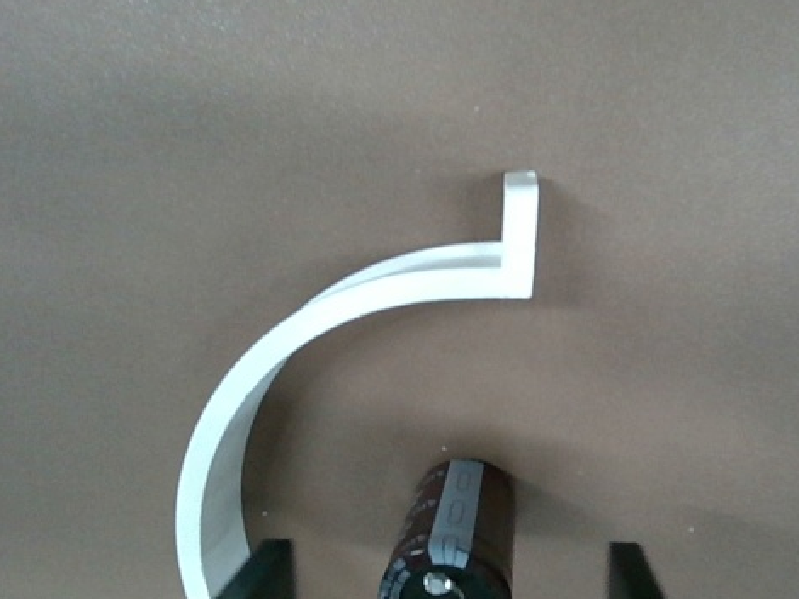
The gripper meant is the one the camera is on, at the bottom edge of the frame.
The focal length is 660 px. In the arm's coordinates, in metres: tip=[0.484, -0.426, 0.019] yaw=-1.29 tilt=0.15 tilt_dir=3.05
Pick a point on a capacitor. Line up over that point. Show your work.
Capacitor: at (453, 559)
Going straight down, the gripper lands at: (450, 590)
Gap right in the picture ≈ 0.004 m
Gap up in the picture ≈ 0.020 m
Picture right, in the arm's axes = (cos(yaw), sin(yaw)) = (cos(-1.29), sin(-1.29)) = (0.277, -0.961)
Picture up, in the arm's axes = (-sin(yaw), cos(yaw)) = (0.961, 0.277)
Move = gap right × picture right + gap up × picture up = 0.004 × (0.277, -0.961) + 0.020 × (0.961, 0.277) = (0.020, 0.002) m
New position = tip + move = (0.484, -0.426) + (0.020, 0.002) = (0.504, -0.424) m
Distance to move = √(0.020² + 0.002²) = 0.02010 m
Lined up to begin with (within 0.02 m)? 0.02010 ≥ 0.02, so no
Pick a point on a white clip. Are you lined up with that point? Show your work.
White clip: at (271, 370)
Going straight down, the gripper lands at: (450, 590)
Gap right in the picture ≈ -0.041 m
Gap up in the picture ≈ 0.057 m
Picture right, in the arm's axes = (cos(yaw), sin(yaw)) = (cos(-1.29), sin(-1.29)) = (0.277, -0.961)
Picture up, in the arm's axes = (-sin(yaw), cos(yaw)) = (0.961, 0.277)
Move = gap right × picture right + gap up × picture up = -0.041 × (0.277, -0.961) + 0.057 × (0.961, 0.277) = (0.043, 0.055) m
New position = tip + move = (0.484, -0.426) + (0.043, 0.055) = (0.527, -0.371) m
Distance to move = √(0.043² + 0.055²) = 0.070 m
Lined up (within 0.02 m)? 0.070 ≥ 0.02, so no
